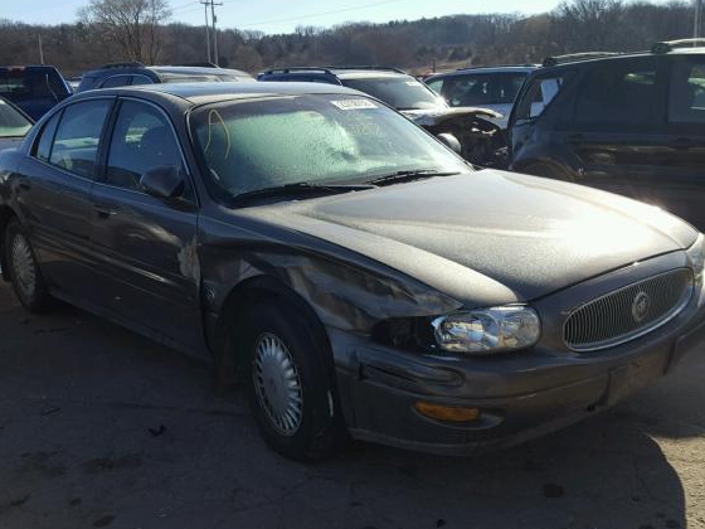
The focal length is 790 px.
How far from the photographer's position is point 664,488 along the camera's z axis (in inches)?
124

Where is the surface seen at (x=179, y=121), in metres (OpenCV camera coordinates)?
(-0.90, -0.75, 4.14)

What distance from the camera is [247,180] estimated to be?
3929 millimetres

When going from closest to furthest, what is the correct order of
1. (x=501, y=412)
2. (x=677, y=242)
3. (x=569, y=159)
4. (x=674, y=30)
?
(x=501, y=412) → (x=677, y=242) → (x=569, y=159) → (x=674, y=30)

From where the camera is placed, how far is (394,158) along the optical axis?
176 inches

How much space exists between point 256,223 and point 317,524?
4.38 ft

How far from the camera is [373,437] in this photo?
3.11 m

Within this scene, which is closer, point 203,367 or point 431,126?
point 203,367

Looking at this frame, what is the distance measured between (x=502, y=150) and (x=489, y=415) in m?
7.48

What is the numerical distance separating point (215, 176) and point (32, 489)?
165 centimetres

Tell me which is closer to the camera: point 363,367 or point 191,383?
point 363,367

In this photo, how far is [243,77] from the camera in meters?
12.4

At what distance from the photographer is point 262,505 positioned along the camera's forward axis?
3210 millimetres

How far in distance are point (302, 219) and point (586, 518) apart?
5.59 ft

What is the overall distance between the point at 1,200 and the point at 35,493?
317 centimetres

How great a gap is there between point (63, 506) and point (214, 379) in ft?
3.03

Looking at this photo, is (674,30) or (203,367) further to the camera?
(674,30)

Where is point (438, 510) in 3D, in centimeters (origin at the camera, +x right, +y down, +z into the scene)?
(34, 97, 310)

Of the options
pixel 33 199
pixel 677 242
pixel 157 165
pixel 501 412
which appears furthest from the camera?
pixel 33 199

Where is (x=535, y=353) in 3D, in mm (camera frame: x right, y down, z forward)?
(673, 326, 2886)

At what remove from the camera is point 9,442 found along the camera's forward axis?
3931 mm

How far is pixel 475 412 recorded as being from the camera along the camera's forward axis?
2856 millimetres

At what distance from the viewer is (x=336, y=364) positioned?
312 cm
